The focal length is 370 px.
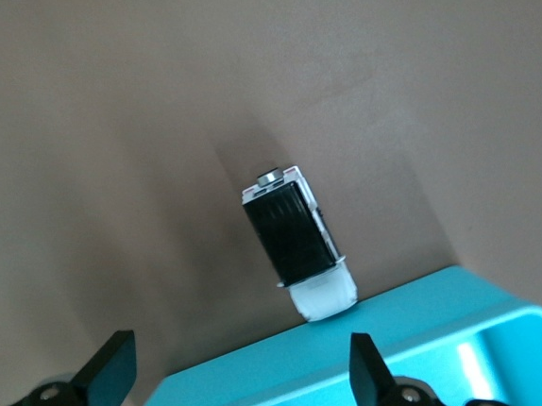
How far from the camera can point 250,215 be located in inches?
10.44

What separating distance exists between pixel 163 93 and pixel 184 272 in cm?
15.5

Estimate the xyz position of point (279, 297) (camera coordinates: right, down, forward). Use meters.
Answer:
(0.008, 0.085, 0.325)

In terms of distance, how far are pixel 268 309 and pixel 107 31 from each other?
0.887 feet

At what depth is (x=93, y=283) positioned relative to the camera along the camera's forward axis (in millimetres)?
335

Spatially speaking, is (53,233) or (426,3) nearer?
(426,3)

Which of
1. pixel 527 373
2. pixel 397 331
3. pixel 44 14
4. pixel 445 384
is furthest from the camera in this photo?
pixel 445 384

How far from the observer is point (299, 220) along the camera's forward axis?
26.3 cm

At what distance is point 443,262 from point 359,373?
212mm

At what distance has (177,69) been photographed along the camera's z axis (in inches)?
11.70

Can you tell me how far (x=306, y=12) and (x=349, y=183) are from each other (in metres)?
0.14

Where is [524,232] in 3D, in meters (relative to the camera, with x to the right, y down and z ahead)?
(0.210, 0.025, 0.300)

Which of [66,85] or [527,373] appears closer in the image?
[527,373]

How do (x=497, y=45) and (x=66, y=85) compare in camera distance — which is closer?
(x=497, y=45)

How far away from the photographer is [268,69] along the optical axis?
292 mm

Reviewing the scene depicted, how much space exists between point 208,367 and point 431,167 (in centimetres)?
25.7

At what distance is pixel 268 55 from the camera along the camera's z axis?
0.29m

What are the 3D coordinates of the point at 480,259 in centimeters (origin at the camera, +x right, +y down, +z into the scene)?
(17.7, 4.8, 30.6)

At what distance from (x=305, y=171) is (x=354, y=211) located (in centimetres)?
5.4

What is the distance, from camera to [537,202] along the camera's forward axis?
0.967ft

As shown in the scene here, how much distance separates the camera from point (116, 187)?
1.043ft

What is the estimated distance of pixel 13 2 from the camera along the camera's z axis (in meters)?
0.30

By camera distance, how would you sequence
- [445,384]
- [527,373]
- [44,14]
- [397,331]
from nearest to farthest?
1. [397,331]
2. [527,373]
3. [44,14]
4. [445,384]
